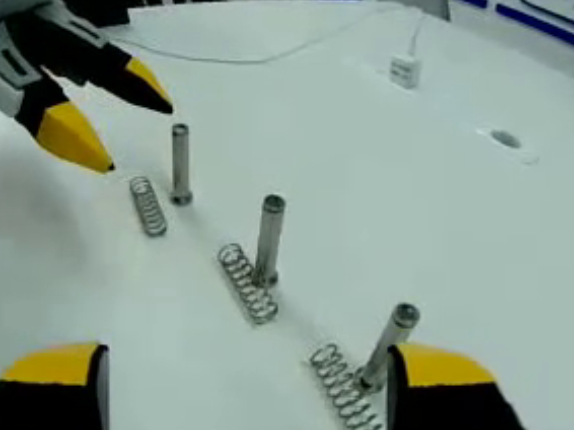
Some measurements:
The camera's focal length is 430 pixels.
[request] How much distance separates the camera from the surface at <335, 207>, in mm?
[reply] approx. 316 mm
[request] Checking: how far is the surface at <197, 307> from my camera right now, in mm?
[reply] approx. 228 mm
[request] What's the camera's distance to the surface at <163, 74>, in mm?
[reply] approx. 485 mm
[request] Compute the depth of the surface at <230, 130> in camera coordinates. Use mm.
[reply] approx. 388 mm
[request] Please report the distance between the lens and the surface at <278, 159>. Use mm.
[reply] approx. 361 mm
[request] Find the distance between the surface at <493, 130> and the camera. Use mm.
[reply] approx. 475 mm
[request] The surface at <272, 161> is how far from the camera, in mm?
[reply] approx. 357 mm
